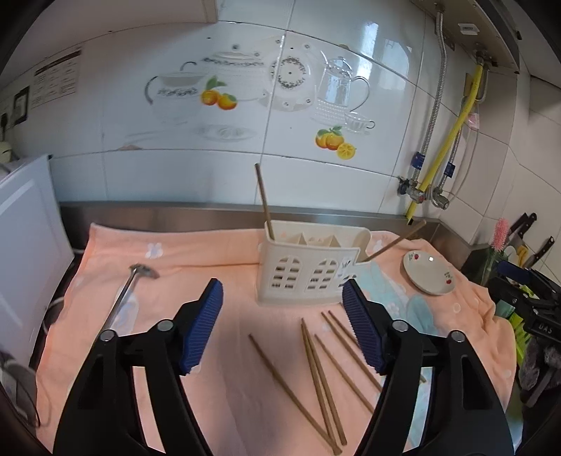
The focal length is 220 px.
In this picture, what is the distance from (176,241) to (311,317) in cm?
30.3

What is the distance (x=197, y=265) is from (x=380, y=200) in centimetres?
46.6

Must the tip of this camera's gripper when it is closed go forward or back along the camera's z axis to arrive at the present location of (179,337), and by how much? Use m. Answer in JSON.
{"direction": "back", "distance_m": 0.061}

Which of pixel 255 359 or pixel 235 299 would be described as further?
pixel 235 299

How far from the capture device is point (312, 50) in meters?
0.296

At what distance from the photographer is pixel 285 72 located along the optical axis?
0.313m

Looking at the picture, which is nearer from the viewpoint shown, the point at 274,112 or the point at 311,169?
the point at 274,112

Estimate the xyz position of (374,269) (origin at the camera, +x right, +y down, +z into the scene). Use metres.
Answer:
(0.240, 0.111, 0.521)

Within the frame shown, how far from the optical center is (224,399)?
21.0 centimetres

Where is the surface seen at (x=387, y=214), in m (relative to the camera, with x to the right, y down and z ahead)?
(0.291, -0.034, 0.555)

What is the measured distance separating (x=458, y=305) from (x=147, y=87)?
0.852 m

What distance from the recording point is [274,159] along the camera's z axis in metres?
0.404

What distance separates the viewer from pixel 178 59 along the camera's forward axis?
251 mm

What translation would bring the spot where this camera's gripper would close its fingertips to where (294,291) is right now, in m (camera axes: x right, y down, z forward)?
(0.020, 0.076, 0.227)

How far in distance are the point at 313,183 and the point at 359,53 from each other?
1.000ft

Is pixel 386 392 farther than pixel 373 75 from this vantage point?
No

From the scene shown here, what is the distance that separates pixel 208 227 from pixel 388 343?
0.398 meters

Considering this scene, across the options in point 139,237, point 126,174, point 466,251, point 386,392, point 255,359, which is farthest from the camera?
point 466,251

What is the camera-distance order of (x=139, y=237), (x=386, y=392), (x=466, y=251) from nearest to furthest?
(x=386, y=392), (x=139, y=237), (x=466, y=251)

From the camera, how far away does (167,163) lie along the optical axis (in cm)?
35.2

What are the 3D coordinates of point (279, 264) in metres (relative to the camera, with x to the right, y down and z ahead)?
(-0.005, 0.057, 0.322)

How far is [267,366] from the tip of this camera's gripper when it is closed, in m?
0.220

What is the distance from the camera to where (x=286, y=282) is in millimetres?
345

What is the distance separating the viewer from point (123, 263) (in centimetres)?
35.0

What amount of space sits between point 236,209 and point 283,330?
0.243 metres

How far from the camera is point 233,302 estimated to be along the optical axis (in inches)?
14.19

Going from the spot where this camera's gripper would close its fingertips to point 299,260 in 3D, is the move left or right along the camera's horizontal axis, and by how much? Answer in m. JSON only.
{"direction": "right", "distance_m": 0.025}
